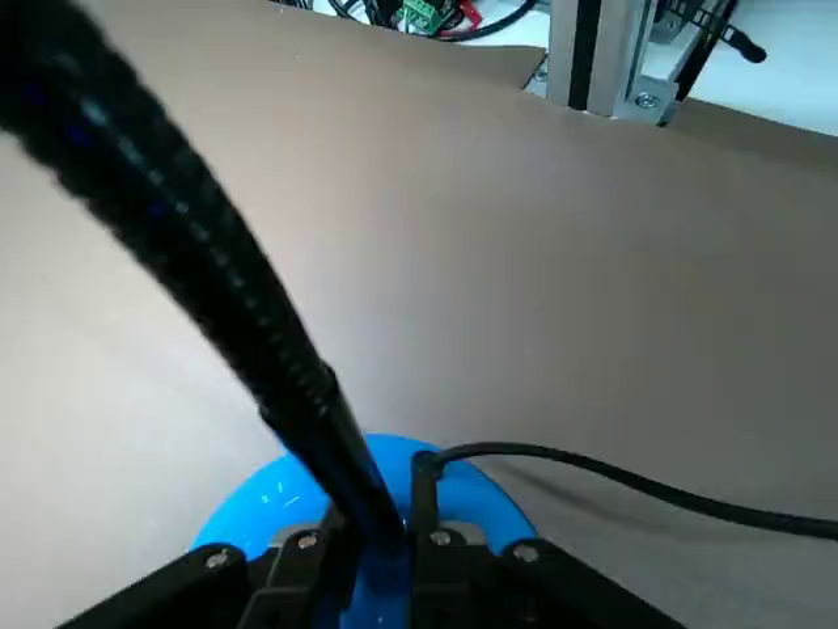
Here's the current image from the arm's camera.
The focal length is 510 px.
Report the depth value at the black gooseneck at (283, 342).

2.3 inches

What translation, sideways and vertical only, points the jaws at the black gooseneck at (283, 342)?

left 0.3 inches, up 2.5 inches

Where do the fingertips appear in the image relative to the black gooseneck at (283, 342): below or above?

below

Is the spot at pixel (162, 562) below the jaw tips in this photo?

yes

